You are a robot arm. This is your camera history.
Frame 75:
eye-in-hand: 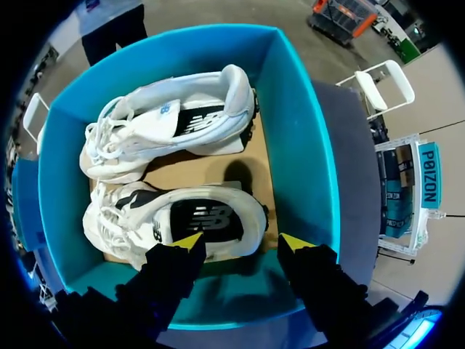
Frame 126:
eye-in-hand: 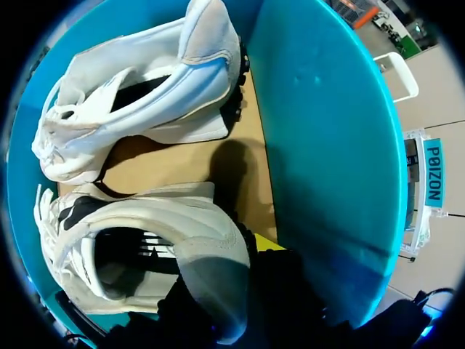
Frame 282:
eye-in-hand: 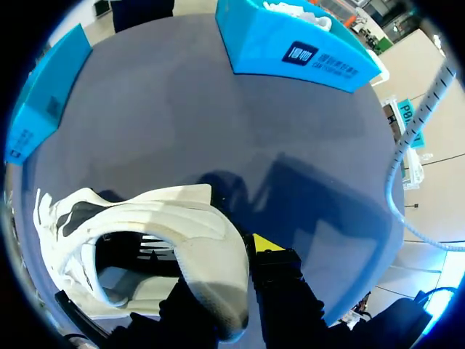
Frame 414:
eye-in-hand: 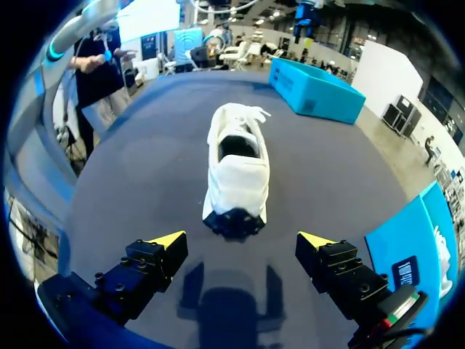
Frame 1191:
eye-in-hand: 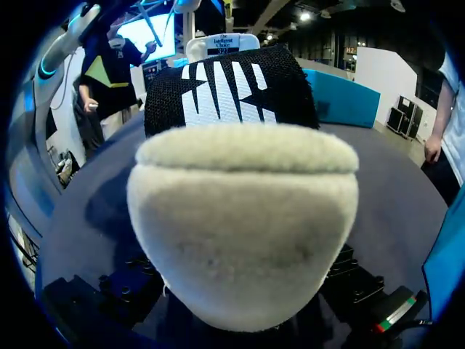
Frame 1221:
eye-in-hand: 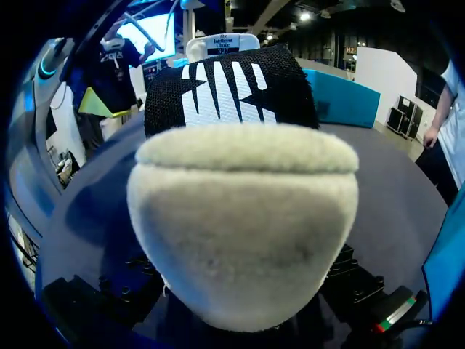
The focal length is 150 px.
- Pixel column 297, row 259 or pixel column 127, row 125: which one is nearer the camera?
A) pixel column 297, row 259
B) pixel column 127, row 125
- A
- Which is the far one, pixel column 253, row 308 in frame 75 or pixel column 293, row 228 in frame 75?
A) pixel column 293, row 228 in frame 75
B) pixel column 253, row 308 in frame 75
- A
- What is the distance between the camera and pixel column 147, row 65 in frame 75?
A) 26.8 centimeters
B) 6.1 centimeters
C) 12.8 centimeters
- C
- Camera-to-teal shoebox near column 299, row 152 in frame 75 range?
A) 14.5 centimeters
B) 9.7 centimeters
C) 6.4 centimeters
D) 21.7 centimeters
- A
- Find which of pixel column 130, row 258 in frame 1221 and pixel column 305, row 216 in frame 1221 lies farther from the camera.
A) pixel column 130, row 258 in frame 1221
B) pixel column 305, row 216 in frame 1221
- A
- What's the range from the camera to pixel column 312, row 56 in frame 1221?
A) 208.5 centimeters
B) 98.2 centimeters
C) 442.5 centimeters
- C
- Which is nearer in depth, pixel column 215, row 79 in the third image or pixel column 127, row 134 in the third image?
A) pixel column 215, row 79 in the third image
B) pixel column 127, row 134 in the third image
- B
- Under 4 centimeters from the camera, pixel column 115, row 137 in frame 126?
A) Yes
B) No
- B
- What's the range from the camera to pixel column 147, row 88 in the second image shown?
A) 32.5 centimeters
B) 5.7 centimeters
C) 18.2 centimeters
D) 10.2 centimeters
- D
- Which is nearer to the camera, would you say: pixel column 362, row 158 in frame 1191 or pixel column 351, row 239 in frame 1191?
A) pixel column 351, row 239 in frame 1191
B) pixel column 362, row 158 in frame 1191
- A
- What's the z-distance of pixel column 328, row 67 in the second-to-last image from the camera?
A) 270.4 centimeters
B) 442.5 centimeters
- B
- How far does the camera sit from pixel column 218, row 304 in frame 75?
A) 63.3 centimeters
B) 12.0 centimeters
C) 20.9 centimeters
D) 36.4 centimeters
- B
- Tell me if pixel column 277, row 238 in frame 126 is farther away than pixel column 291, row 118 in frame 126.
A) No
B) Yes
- B
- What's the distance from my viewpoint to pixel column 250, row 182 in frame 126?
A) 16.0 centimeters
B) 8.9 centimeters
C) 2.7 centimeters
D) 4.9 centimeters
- A
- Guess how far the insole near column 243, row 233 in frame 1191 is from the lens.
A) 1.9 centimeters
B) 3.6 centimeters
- B
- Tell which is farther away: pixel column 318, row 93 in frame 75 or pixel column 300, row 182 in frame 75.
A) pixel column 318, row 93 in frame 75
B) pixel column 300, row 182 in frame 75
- A
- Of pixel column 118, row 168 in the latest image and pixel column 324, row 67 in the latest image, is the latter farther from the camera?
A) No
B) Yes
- B
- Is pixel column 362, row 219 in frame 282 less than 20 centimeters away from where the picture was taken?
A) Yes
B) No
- B
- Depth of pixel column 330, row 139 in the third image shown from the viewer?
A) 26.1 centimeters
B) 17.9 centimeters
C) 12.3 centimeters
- A
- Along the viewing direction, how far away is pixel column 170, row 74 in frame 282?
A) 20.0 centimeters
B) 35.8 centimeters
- A
